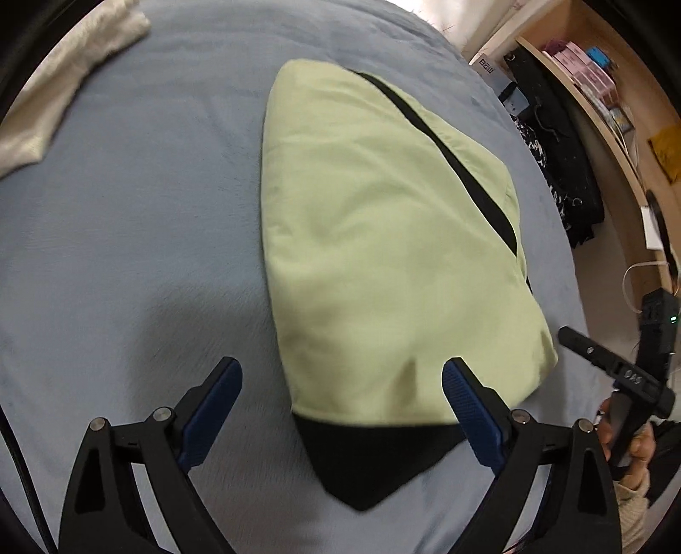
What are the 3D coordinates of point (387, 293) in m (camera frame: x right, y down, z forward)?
(0.025, 0.003, 0.137)

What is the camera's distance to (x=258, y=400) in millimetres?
135

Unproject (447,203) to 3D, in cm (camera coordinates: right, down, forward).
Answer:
(8.2, -6.5, 18.1)

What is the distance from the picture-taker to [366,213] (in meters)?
0.145

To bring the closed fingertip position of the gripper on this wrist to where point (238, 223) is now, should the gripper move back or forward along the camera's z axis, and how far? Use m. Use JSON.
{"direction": "forward", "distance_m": 0.028}

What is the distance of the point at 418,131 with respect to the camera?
18.9 centimetres

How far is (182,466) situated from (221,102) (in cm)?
25.9

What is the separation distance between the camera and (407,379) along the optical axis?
0.133 metres

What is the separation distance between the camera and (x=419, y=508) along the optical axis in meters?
0.150

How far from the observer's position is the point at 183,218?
145 mm

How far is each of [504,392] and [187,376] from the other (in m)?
0.216

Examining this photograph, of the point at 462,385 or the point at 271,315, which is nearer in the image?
the point at 462,385

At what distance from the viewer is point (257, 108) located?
0.188 metres

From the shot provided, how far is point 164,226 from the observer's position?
138 mm

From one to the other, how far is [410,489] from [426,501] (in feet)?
0.088

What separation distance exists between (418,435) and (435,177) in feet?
0.603

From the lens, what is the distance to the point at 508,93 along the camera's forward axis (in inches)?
26.23

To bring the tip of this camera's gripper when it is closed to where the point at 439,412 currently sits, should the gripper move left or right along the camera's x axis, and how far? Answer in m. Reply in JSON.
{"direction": "right", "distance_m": 0.060}

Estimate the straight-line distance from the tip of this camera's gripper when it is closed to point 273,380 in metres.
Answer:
0.043

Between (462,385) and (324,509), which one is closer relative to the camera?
(462,385)

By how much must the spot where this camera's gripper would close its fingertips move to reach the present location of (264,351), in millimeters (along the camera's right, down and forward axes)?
(-43, 1, 14)

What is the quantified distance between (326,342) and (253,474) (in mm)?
93

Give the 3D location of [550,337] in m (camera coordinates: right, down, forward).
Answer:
(0.217, 0.050, 0.202)

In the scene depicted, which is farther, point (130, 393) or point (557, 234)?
point (557, 234)

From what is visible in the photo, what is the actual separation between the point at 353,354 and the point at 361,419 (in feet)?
0.116

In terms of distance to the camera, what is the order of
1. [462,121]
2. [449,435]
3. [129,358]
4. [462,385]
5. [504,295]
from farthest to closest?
[462,121] → [504,295] → [449,435] → [129,358] → [462,385]

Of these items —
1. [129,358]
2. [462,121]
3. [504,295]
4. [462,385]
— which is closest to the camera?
[462,385]
